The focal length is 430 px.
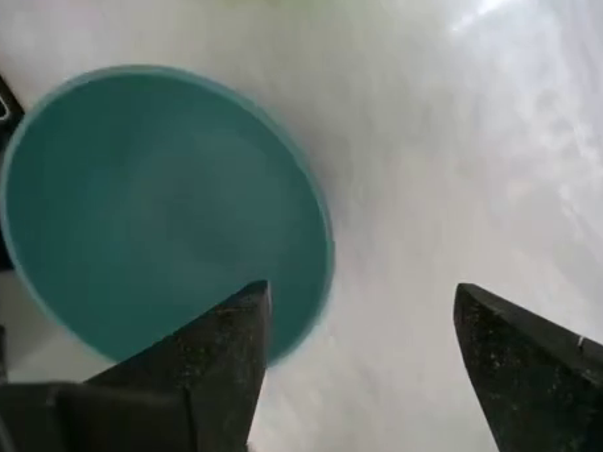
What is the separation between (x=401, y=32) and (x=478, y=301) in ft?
0.546

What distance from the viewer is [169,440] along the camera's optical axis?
0.174 ft

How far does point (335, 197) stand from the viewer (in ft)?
0.819

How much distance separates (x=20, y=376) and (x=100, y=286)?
0.177m

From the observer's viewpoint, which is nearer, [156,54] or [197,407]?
[197,407]

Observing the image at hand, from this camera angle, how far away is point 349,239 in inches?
10.17

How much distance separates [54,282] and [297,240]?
0.420ft

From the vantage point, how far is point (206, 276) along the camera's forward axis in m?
0.270

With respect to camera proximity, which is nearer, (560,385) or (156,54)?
(560,385)

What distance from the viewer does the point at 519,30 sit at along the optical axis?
20.0 cm

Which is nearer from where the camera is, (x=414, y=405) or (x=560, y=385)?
(x=560, y=385)

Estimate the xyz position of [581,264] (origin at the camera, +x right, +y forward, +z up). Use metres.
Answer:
(0.162, 0.237, -0.022)

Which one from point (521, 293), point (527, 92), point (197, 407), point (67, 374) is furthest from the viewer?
point (67, 374)

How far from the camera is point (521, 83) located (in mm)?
208

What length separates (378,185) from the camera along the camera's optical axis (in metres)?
0.242

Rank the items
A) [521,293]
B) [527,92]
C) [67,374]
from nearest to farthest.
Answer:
[527,92] → [521,293] → [67,374]

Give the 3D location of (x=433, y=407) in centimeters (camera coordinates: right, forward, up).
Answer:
(9.3, 29.4, -12.8)

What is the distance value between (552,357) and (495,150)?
182mm

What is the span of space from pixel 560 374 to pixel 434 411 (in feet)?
0.863

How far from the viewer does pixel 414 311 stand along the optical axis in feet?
0.882

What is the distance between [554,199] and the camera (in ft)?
0.743

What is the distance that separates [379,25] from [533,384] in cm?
19.0

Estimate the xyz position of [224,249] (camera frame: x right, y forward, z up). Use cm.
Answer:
(-4.7, 26.7, -1.5)
